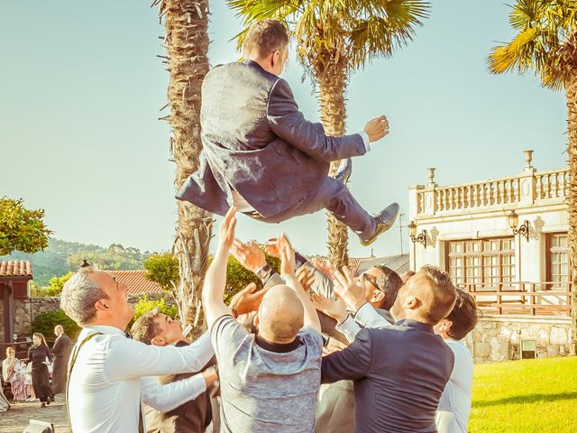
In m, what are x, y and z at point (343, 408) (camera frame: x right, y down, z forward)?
(0.28, 0.99, 4.25)

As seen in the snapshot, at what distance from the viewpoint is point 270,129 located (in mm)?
3184

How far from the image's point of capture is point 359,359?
11.1 feet

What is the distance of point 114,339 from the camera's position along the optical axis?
11.4 feet

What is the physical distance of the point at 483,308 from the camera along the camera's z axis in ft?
86.4

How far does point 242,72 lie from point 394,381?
140 centimetres

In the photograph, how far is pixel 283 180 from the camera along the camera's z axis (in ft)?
10.9

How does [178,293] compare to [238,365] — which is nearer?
[238,365]

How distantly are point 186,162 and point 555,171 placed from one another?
22.7 meters

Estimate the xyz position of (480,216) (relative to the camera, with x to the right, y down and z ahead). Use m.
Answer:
(6.94, 0.02, 29.80)

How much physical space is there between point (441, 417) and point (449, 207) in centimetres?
2739

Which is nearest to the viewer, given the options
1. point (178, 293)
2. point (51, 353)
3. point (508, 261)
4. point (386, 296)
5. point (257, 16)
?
point (386, 296)

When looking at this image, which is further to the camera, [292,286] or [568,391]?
[568,391]

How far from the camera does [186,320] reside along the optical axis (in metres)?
7.12

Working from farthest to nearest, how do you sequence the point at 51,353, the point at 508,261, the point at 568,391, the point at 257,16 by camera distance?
the point at 508,261 > the point at 51,353 > the point at 568,391 > the point at 257,16

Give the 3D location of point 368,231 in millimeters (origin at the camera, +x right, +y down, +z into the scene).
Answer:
(376, 70, 3889)

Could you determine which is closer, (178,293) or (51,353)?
(178,293)

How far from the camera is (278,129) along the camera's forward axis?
315cm

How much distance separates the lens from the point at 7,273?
86.3 feet

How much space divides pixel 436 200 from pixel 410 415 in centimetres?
2886

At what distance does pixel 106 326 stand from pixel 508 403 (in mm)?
10712

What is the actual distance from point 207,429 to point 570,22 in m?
15.7

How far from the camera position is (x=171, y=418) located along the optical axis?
4.51m
